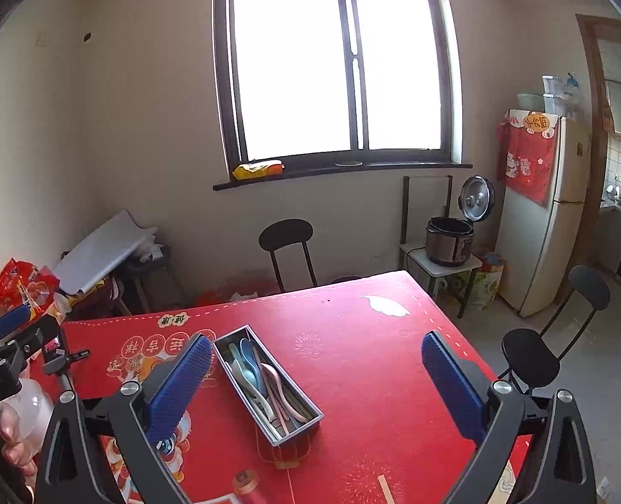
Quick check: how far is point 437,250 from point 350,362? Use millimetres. Approximately 1037 mm
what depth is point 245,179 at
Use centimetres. Approximately 125.2 cm
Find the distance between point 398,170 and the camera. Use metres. Approximately 1.395 m
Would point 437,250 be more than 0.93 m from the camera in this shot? Yes
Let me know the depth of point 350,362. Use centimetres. Approximately 50.1 cm
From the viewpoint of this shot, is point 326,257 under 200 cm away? Yes
